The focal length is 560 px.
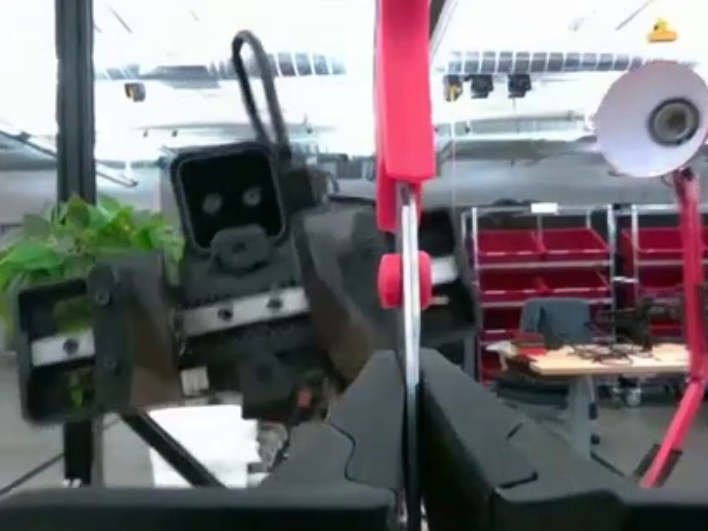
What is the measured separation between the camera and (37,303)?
0.217m

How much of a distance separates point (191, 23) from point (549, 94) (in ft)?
9.294

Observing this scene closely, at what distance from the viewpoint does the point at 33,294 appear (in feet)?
0.709

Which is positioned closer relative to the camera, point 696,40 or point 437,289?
point 437,289

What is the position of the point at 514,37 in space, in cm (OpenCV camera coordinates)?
(112.2, -159.1, 393.4)

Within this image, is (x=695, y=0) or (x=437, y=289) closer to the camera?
(x=437, y=289)

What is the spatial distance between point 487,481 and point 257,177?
0.210 m

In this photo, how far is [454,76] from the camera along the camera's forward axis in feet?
14.306

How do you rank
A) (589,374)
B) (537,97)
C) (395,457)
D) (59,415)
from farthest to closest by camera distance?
1. (537,97)
2. (589,374)
3. (59,415)
4. (395,457)

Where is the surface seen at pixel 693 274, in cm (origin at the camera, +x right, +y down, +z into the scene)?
(41.0, 1.1, 67.8)

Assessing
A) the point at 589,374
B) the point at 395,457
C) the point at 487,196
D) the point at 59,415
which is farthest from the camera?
the point at 487,196

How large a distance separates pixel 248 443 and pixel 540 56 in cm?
345.8

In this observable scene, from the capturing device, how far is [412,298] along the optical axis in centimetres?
9.5

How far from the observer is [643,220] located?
474.5 cm

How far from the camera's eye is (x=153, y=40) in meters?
3.828

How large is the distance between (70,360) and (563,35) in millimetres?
4376

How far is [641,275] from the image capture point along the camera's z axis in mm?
4515

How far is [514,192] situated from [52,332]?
5.045 m

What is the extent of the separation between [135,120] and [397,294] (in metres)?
4.965

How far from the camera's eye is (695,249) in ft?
2.215

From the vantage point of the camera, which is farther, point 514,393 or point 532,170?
point 532,170

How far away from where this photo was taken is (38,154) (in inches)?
193.41

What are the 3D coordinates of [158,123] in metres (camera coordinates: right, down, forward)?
(-1.631, -1.182, 4.666)
